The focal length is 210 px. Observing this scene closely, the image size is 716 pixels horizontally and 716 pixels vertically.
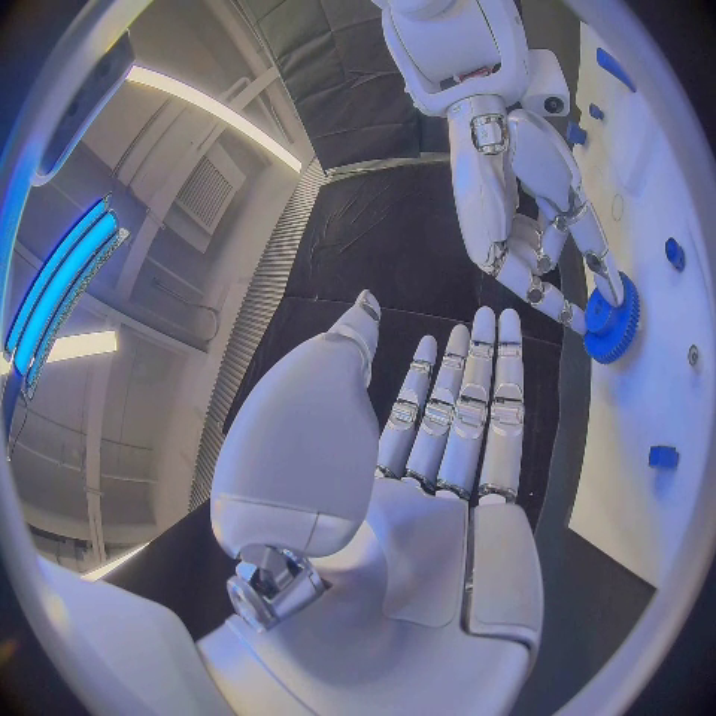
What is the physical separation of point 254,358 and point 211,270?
92.9 cm

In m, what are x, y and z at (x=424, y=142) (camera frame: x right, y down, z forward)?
(0.392, -1.096, 0.965)

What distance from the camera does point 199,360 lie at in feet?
4.014

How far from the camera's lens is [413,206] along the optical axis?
35.57 inches

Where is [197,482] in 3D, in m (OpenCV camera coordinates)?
(-1.104, 0.659, 1.008)

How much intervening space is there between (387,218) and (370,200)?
0.197 metres

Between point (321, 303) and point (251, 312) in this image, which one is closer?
point (321, 303)

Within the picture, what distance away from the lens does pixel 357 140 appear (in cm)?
103.0

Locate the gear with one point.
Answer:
(612, 319)

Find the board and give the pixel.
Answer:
(657, 404)

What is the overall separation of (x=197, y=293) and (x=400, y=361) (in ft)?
5.306

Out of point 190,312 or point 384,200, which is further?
point 190,312

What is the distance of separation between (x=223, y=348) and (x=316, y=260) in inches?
32.87

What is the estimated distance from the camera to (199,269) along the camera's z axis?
4.255ft

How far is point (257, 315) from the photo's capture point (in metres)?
1.179

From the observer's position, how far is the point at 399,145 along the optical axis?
1010mm

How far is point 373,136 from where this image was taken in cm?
98.8

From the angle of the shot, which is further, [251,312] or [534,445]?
[251,312]

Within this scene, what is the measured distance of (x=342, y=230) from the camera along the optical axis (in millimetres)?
1062
